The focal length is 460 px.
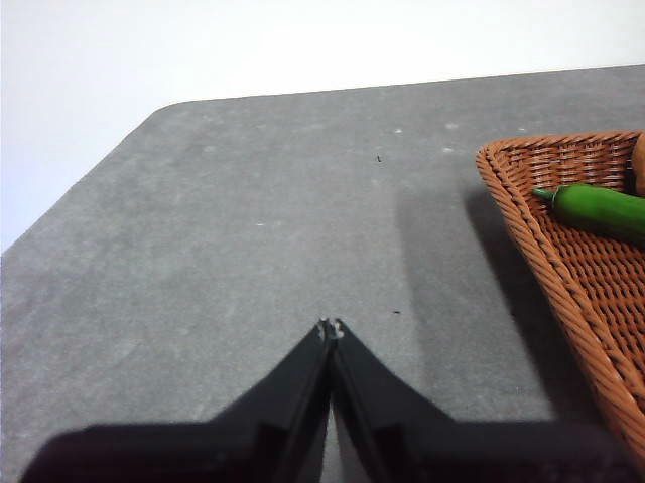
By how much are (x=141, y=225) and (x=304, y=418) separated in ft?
1.251

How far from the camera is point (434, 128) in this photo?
56.1 centimetres

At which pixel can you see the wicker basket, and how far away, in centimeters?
[574, 253], 32.0 centimeters

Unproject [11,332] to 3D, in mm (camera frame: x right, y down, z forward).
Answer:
(-220, 63, 317)

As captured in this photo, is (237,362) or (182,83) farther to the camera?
(182,83)

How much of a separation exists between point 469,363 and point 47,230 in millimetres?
393

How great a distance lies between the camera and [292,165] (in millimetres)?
505

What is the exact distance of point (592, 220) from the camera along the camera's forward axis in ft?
1.064

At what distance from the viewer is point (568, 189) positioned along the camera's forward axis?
339 mm

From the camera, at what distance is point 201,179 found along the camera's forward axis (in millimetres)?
496

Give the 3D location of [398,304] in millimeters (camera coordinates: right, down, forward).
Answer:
(46, 42, 307)

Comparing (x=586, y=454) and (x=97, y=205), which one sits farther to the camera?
(x=97, y=205)

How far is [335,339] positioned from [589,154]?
1.065ft

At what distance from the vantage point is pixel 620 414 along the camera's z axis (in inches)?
6.51

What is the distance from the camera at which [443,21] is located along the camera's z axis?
0.669 metres

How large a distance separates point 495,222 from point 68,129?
0.716 metres

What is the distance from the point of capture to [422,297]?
0.311 meters

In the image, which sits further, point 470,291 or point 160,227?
point 160,227
